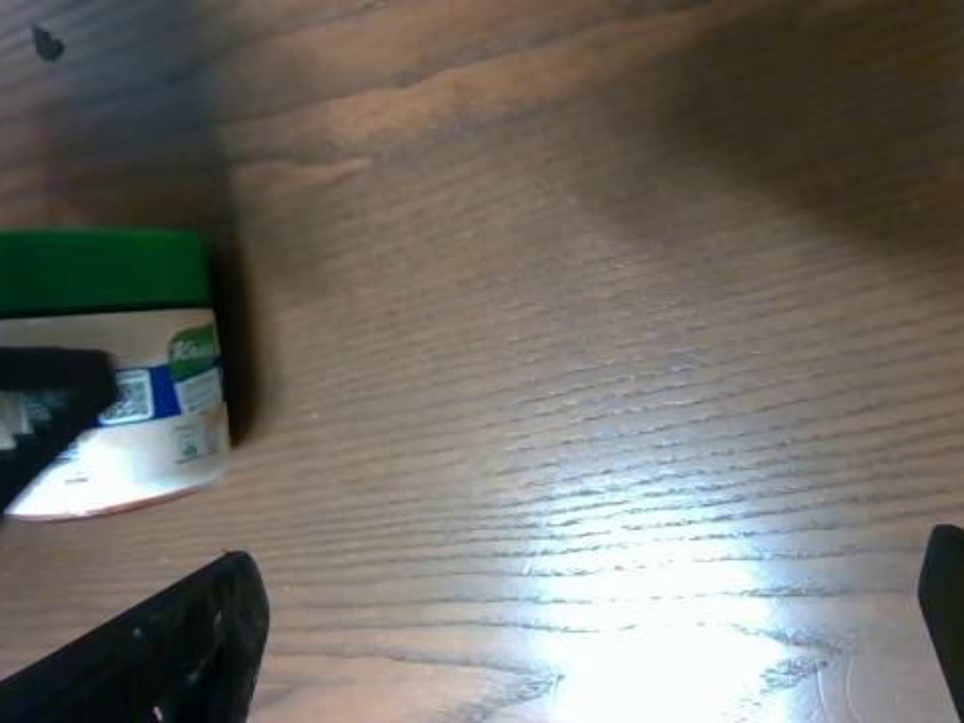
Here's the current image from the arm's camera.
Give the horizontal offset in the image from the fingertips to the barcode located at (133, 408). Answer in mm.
128 mm to the left
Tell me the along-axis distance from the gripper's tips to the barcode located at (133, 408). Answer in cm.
9.1 cm
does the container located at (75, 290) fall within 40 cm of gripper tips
yes
